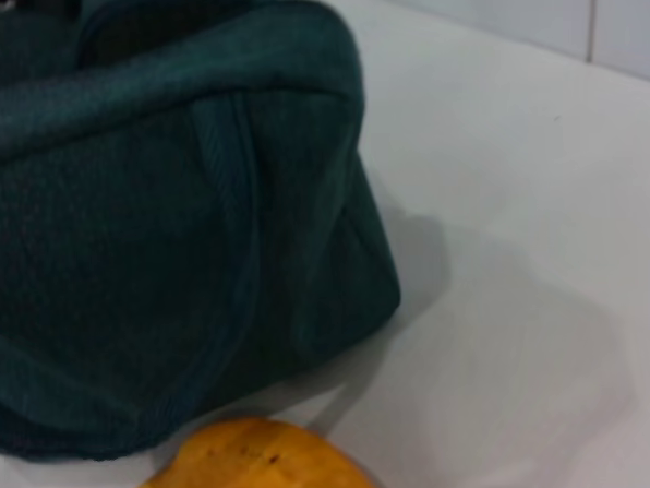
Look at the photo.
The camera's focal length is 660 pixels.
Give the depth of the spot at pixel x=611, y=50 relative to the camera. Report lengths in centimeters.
47.5

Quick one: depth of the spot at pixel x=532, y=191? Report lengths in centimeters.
40.9

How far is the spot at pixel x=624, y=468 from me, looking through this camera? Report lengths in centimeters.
28.8

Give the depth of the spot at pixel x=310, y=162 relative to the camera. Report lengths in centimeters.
24.0

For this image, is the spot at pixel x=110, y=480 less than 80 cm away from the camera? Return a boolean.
true

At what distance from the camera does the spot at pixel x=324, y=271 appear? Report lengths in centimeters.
30.2

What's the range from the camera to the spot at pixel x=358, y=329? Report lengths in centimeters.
33.6

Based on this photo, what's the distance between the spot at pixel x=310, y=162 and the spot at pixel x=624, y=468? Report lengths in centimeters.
19.1

